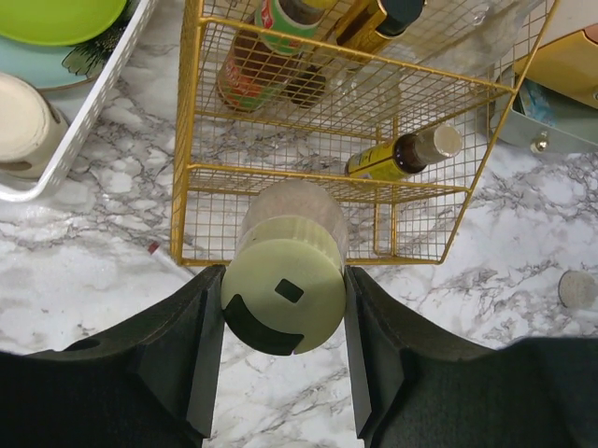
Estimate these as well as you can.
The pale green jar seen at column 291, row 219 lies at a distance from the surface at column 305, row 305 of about 3.2cm.
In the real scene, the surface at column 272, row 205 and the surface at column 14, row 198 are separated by 22.8cm, point to point.
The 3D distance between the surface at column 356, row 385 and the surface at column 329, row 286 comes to 3.5cm.
